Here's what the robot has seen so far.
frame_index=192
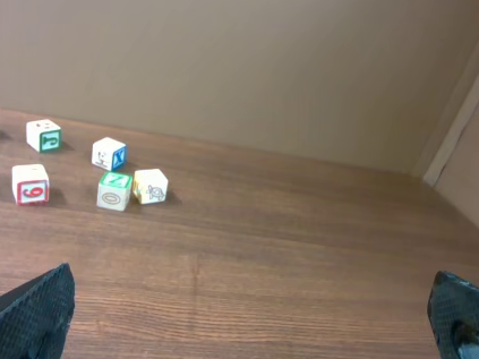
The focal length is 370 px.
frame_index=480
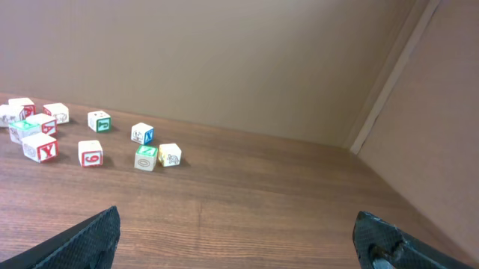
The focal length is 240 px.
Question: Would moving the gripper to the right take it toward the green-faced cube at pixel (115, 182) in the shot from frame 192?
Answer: no

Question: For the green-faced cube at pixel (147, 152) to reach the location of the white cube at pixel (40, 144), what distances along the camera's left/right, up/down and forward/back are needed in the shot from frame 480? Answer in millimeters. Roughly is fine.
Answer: left by 140 millimetres, then up by 16 millimetres, then back by 48 millimetres

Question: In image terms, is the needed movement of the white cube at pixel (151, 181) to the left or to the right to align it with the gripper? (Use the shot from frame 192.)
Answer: right

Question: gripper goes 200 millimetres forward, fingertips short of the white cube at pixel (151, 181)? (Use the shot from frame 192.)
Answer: yes

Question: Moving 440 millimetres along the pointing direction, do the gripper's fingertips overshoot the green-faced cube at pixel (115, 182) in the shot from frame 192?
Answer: yes

